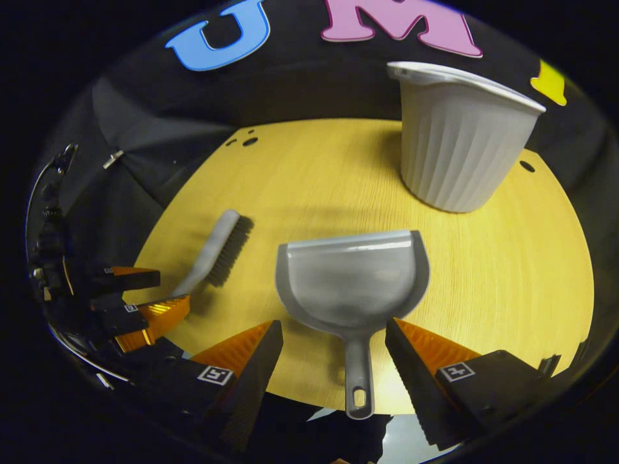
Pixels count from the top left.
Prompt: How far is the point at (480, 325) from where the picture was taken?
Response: It's 17.7 cm away.

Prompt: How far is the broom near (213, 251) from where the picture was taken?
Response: It's 25.9 cm away.

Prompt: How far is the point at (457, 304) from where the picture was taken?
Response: It's 20.6 cm away.

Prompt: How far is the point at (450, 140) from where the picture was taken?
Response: It's 16.3 cm away.

